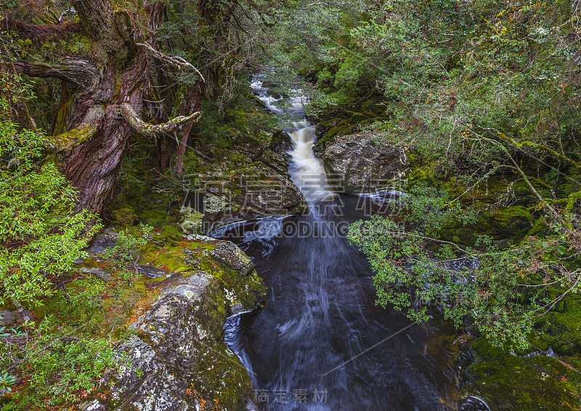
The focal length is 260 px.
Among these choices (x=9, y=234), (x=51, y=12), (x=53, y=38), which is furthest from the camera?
(x=51, y=12)

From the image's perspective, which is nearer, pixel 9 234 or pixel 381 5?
pixel 9 234

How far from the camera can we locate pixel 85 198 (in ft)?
14.9

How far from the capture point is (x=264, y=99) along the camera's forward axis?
13.5 meters

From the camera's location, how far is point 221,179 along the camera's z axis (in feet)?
27.0

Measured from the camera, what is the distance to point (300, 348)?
17.0 ft

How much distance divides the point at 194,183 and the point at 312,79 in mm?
10219

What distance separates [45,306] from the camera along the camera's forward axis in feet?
9.93

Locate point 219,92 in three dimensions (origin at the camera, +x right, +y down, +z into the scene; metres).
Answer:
(-2.37, -3.79, 8.73)

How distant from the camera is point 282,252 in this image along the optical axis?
771cm

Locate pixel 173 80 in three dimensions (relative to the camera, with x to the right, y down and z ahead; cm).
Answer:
(-328, -348, 728)

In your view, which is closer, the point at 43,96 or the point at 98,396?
the point at 98,396

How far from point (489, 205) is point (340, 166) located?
4825 millimetres

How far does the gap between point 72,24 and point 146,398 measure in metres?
5.93

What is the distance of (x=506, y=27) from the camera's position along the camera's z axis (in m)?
4.37

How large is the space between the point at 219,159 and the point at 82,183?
4664 millimetres

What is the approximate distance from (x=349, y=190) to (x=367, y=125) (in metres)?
3.25

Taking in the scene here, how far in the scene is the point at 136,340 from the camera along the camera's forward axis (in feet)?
10.7

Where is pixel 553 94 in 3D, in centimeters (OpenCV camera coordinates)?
(461, -195, 455)

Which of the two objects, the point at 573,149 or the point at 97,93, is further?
the point at 573,149

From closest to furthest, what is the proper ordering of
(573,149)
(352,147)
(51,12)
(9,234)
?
(9,234)
(51,12)
(573,149)
(352,147)

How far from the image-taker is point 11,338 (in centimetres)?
232

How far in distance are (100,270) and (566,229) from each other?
7.14m
